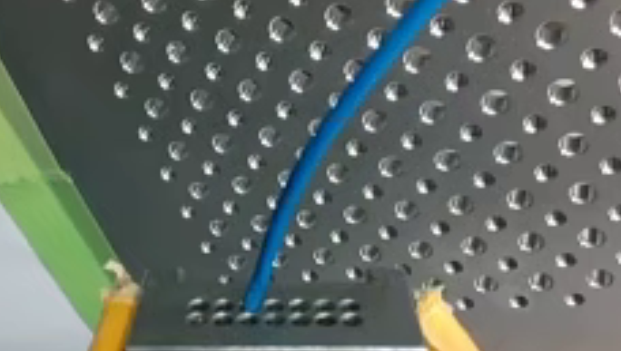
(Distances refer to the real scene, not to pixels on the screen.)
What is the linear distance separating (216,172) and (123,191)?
0.153 feet

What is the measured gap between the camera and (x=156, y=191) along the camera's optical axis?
33.3 cm

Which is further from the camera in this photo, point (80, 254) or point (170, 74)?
point (80, 254)

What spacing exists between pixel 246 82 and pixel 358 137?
0.04m

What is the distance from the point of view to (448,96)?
27.0 cm

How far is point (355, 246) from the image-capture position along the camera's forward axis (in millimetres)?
323

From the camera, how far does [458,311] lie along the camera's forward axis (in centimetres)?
33.2

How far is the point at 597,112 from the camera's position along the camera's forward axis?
26.5cm

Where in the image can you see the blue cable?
[393, 50]

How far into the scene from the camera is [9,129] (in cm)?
33.1

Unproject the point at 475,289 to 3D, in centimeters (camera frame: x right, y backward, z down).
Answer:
(6.4, -32.1, 4.4)

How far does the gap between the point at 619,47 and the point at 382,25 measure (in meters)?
0.07

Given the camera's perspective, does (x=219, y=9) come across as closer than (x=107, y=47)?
Yes

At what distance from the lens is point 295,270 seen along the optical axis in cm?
34.1

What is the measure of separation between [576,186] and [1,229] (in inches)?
9.91

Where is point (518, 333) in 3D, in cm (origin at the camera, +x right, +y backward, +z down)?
(8.3, -33.0, 6.3)

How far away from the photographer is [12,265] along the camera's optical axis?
39.2 centimetres

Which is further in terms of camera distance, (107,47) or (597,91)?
(107,47)
